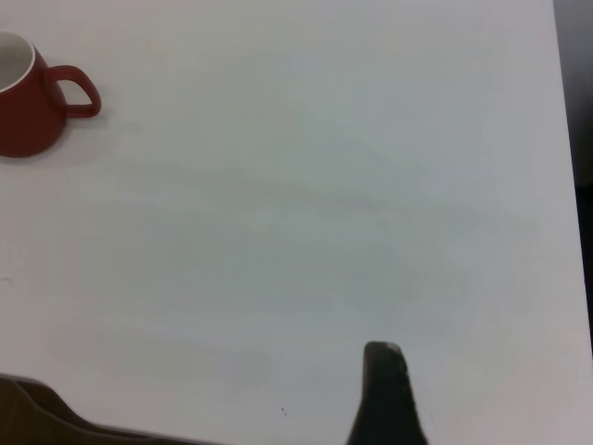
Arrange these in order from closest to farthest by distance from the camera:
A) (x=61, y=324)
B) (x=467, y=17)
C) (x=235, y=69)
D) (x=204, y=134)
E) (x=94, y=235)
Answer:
1. (x=61, y=324)
2. (x=94, y=235)
3. (x=204, y=134)
4. (x=235, y=69)
5. (x=467, y=17)

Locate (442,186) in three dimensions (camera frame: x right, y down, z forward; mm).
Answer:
(146, -39, 547)

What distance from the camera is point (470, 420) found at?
17.60 inches

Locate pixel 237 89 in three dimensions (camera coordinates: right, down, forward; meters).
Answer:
(-0.057, -0.145, 0.595)

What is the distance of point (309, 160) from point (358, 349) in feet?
0.631

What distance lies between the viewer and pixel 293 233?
20.40 inches

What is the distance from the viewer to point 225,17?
643 mm

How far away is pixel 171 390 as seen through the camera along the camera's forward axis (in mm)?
450

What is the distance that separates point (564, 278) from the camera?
507 mm

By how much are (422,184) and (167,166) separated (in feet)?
0.815

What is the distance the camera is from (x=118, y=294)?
19.11 inches

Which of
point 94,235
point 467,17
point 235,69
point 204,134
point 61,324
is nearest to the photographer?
point 61,324

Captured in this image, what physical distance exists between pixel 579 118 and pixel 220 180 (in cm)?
49.9

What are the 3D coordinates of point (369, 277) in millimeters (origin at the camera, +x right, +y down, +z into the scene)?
(69, 45, 500)

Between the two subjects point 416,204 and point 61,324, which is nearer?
point 61,324

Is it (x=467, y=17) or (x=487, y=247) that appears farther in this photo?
(x=467, y=17)

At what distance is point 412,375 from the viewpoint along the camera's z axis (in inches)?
18.18

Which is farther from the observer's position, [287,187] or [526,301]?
[287,187]

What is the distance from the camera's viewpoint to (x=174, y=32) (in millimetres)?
628

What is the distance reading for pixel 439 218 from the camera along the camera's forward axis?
0.531 m

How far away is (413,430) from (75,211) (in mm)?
483

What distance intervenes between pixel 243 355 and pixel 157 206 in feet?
0.537

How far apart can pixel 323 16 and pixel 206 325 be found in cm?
38.4
